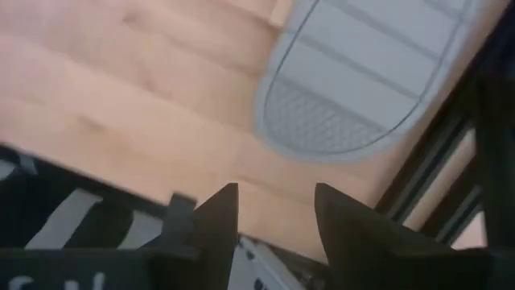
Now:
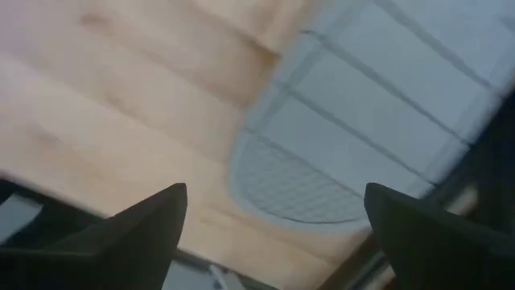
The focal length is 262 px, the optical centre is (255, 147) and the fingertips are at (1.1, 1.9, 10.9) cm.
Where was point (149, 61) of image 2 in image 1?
[177, 48]
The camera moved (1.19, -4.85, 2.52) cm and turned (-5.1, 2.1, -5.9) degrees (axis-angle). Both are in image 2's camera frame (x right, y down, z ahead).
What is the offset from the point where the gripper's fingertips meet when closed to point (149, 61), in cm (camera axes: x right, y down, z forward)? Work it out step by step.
Match in image 1: (177, 48)
Lens distortion: small
Corrected for the turn = (177, 48) rotated by (5.1, -2.1, 5.9) degrees = (175, 11)
Parallax in y = 11 − 61 = -50 px
Pixels from centre = 11 − 147 = -136 px
Depth = (focal length × move down − pixels from centre × move ahead) / parallax = (262 × (-4.85) − (-136) × 2.52) / (-50) = (-1270.7 − (-342.72)) / (-50) = -927.98 / (-50) = 18.6 cm
Right of the camera = (x − centre x) × depth / focal length = (149 − 255) × 18.6 / 262 = -7.5 cm
Down from the camera = (y − centre y) × depth / focal length = (61 − 147) × 18.6 / 262 = -6.1 cm
Offset = (right, down, depth) − fingertips = (-7.5, -6.1, 18.6) − (1.1, 1.9, 10.9) = (-8.6, -8.0, 7.7) cm
Would the fingertips close on that exact spot? no
